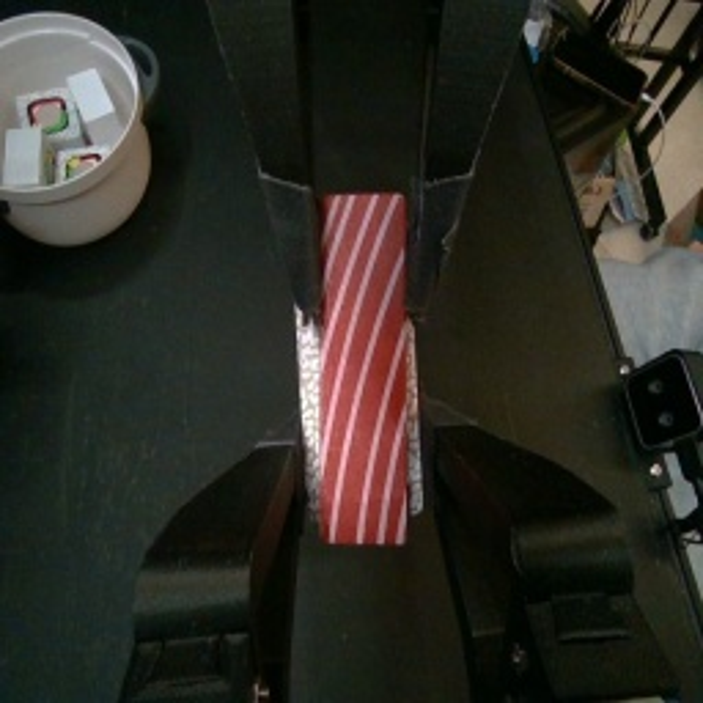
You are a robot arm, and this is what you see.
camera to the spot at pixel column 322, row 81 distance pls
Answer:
About 0.422 m.
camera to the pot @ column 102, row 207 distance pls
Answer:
About 0.319 m.
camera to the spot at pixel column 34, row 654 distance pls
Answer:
About 0.256 m.
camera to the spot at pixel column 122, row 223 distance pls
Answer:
About 0.341 m.
